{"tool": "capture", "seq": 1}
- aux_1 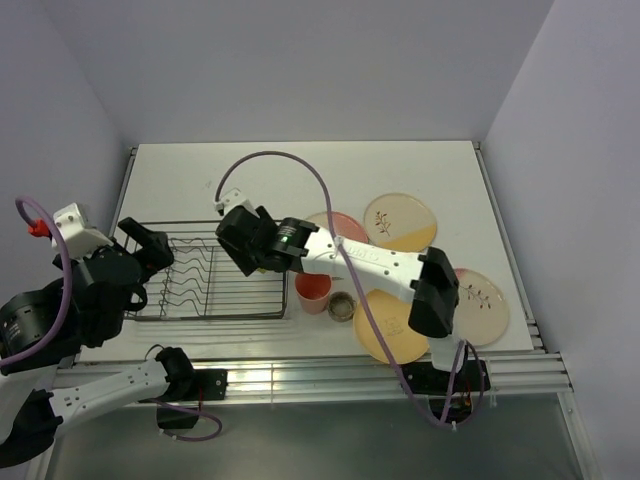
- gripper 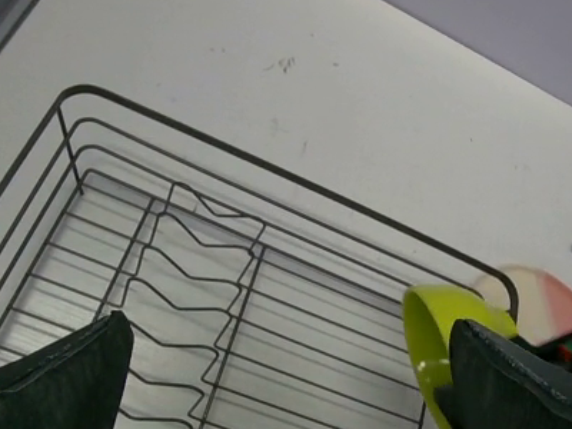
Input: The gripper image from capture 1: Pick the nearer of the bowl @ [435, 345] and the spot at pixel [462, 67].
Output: bowl @ [435, 345]
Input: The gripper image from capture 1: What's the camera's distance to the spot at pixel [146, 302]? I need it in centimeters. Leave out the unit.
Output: 48.7
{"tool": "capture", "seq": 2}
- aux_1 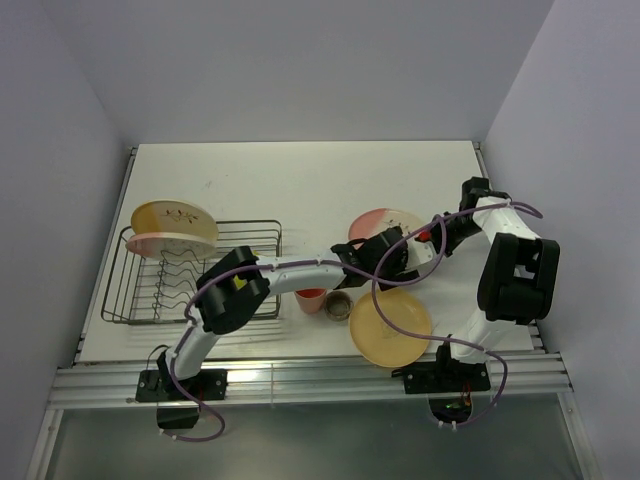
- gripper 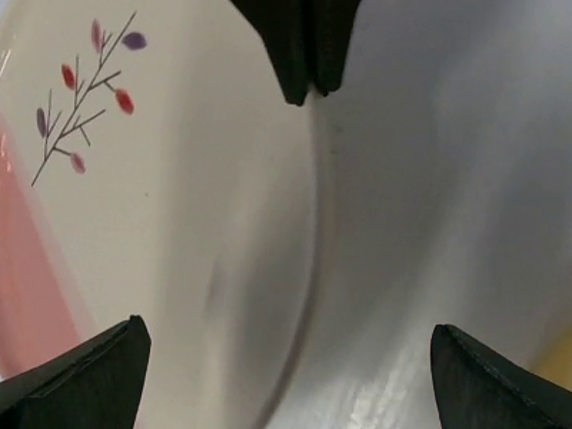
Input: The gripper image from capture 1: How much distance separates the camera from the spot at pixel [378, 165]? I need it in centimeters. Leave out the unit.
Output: 63.0
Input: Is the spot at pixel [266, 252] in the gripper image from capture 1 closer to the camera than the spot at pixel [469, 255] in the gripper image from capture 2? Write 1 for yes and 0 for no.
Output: 0
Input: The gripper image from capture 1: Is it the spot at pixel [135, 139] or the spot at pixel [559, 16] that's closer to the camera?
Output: spot at pixel [135, 139]
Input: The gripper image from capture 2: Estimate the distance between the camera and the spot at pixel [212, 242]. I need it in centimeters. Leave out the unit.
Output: 23.0
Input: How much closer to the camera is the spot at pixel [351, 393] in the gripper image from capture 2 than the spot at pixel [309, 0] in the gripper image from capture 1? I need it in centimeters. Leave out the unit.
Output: 49.7
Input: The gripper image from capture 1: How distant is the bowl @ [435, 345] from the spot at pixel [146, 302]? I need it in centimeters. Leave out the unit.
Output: 25.5
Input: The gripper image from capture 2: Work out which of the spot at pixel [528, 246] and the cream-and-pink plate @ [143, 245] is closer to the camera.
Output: spot at pixel [528, 246]
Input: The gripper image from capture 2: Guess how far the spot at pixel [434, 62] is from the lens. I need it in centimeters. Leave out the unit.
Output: 19.8
